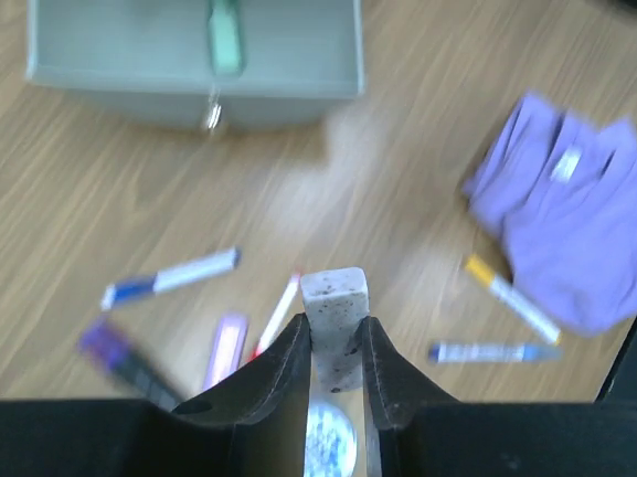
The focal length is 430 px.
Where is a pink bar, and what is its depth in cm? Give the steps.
Location: (229, 348)
Edges: (211, 349), (239, 357)
Size in pixels = √((239 - 211)² + (357 - 349)²) = 29 px
Real size ≈ 2.4 cm
Distance from the camera = focal length × real size / size in pixels = 430 × 2.4 / 29 = 35.6 cm
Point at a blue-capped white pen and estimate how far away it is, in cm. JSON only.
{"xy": [171, 275], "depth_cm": 35.8}
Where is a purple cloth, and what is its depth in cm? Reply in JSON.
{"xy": [596, 232], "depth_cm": 41.6}
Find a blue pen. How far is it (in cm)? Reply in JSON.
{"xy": [491, 351], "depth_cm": 41.1}
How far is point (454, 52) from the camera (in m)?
0.430
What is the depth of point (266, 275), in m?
0.381
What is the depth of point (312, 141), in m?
0.396
